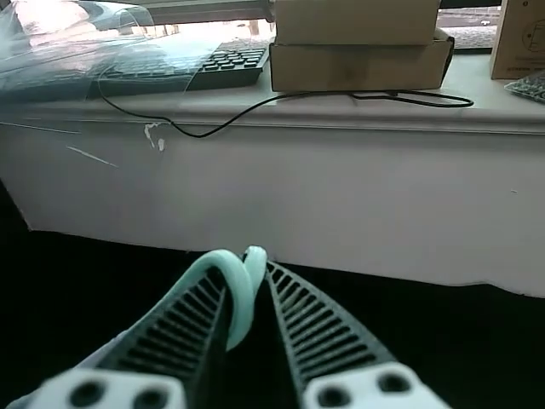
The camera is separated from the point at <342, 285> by 59 cm.
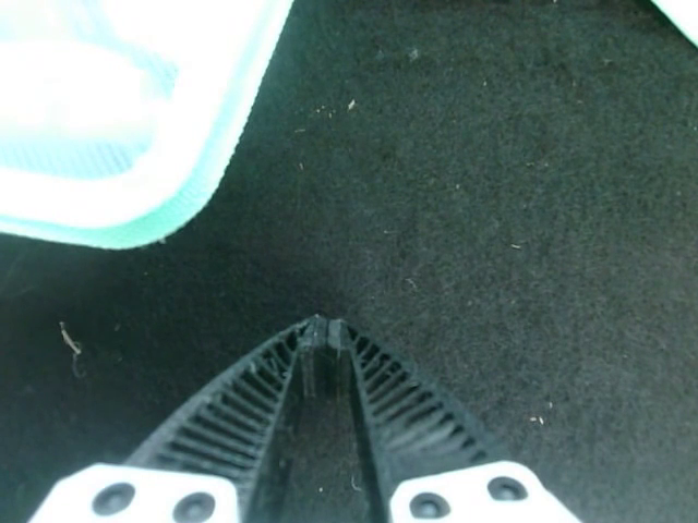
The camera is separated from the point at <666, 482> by 14 cm.
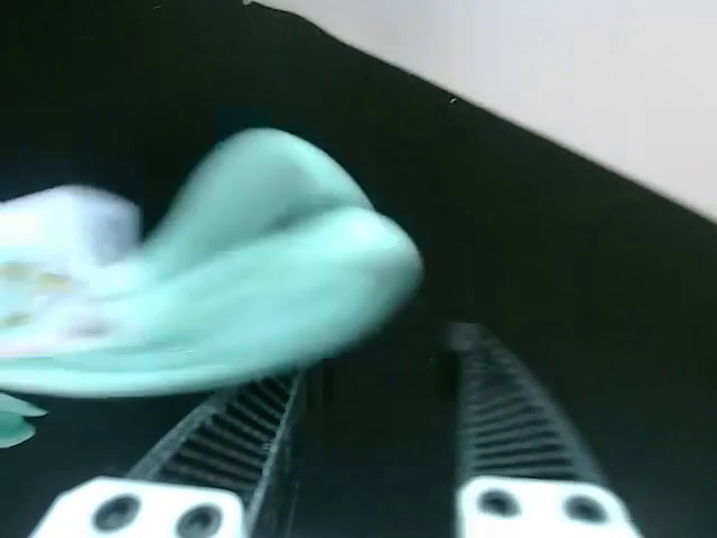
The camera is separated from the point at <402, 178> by 37 cm.
